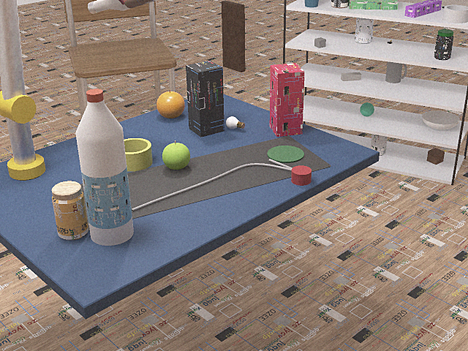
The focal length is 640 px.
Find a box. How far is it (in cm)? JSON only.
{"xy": [287, 99], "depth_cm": 168.6}
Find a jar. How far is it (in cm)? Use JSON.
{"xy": [69, 210], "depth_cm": 126.3}
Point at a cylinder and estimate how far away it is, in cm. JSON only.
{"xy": [301, 175], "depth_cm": 147.9}
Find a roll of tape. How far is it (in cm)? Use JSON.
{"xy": [139, 157], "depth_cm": 155.4}
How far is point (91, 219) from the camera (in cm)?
126.8
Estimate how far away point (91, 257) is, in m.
1.25
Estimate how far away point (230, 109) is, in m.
1.91
